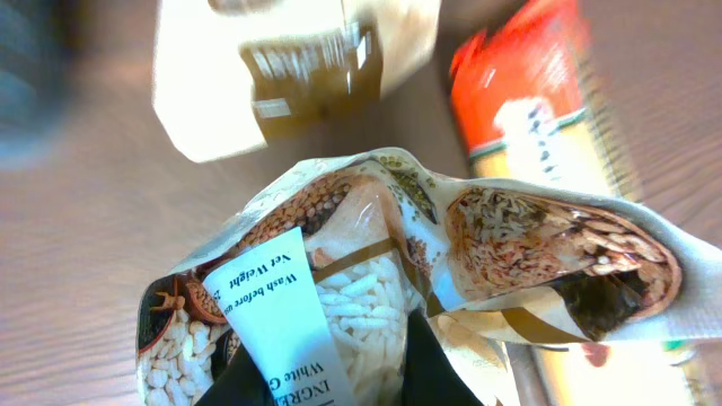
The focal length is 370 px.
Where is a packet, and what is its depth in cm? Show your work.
Position in the image: (533, 114)
Endpoints: (463, 139), (600, 94)
Span in pixels = sqrt((600 - 463)**2 + (139 - 94)**2) = 144 px
Actual span ~ 7.5 cm
Depth = focal length * actual span / span in pixels = 370 * 7.5 / 144 = 19.3 cm
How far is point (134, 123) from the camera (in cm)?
19.6
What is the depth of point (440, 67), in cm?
21.4
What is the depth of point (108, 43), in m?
0.197
